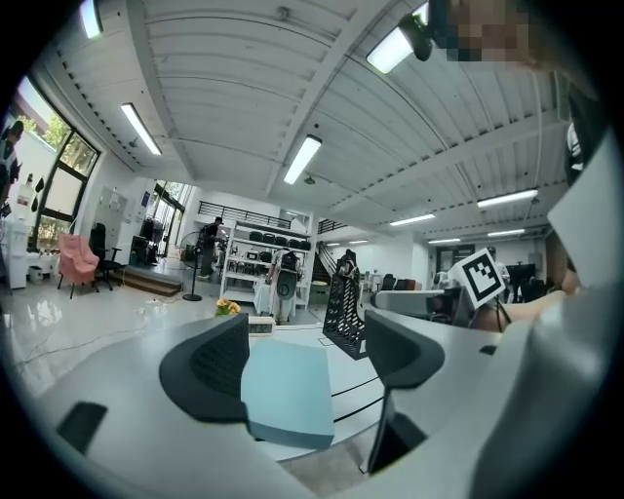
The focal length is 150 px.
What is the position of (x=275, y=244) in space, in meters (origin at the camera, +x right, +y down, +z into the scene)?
(-0.785, 0.000, 3.314)

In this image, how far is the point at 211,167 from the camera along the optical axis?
2690mm

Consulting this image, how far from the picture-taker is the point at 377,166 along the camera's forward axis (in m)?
2.216

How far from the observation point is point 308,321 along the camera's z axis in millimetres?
2679

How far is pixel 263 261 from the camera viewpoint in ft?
10.527

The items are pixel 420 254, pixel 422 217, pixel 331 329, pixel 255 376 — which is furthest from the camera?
pixel 420 254

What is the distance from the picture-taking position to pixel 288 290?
2254 millimetres

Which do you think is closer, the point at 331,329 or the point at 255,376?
the point at 255,376

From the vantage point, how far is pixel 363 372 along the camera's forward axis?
39.1cm

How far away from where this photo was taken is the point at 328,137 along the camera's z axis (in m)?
1.813

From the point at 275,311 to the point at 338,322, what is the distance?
1.927 meters

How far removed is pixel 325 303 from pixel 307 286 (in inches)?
41.91

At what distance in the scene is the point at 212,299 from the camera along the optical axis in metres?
2.827

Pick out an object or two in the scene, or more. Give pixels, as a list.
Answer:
- file holder (346, 313)
- folder (288, 391)

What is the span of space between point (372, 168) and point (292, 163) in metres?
1.396

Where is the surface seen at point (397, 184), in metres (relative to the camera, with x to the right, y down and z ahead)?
(1.561, -1.062, 2.290)

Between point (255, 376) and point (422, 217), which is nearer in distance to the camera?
point (255, 376)

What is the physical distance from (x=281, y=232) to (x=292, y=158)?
1.735 m
